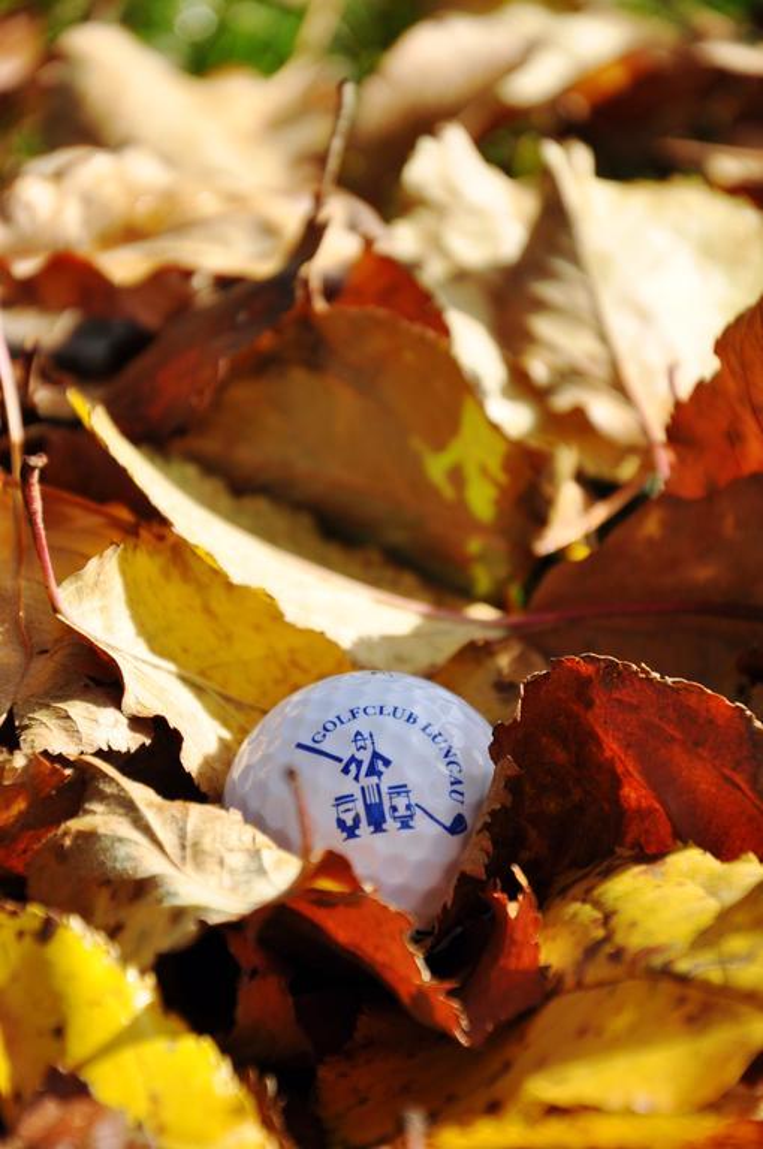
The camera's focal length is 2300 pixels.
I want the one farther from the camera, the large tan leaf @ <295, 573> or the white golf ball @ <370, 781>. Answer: The farther one is the large tan leaf.
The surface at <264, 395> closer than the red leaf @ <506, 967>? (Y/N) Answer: N
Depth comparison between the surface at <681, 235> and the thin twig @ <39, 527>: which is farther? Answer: It would be the surface at <681, 235>.
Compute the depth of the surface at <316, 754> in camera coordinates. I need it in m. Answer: Somewhere near 0.377 m.
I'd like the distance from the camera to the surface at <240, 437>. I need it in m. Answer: It's 0.473 m away.
